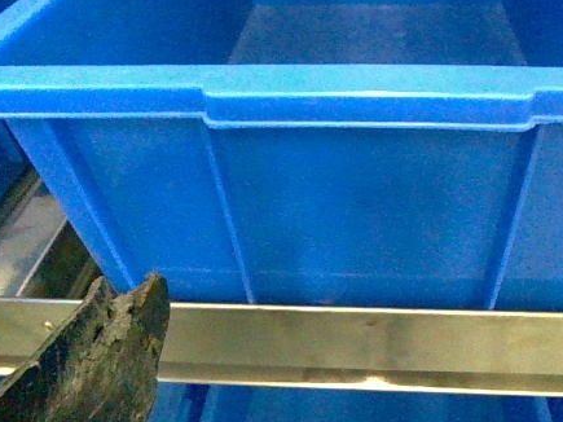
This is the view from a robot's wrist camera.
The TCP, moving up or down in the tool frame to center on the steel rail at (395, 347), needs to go 14.5 cm down.
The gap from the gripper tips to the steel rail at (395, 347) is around 18.8 cm.
